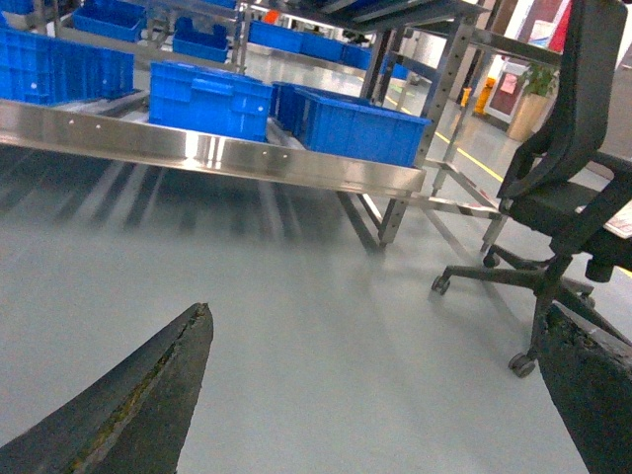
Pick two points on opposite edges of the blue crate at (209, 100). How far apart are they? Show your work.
Real size ≈ 29.5 cm
Edges: (151, 90), (268, 110)
Apparent size = √((268 - 151)² + (110 - 90)²) = 119 px
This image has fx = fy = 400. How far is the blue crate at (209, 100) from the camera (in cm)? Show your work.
Depth = focal length × real size / apparent size = 400 × 29.5 / 119 = 99.2 cm
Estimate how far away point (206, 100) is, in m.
1.014
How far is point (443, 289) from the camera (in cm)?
135.8
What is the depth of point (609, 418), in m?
0.075
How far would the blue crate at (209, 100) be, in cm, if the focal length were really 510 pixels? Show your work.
Depth = focal length × real size / apparent size = 510 × 29.5 / 119 = 126.4 cm
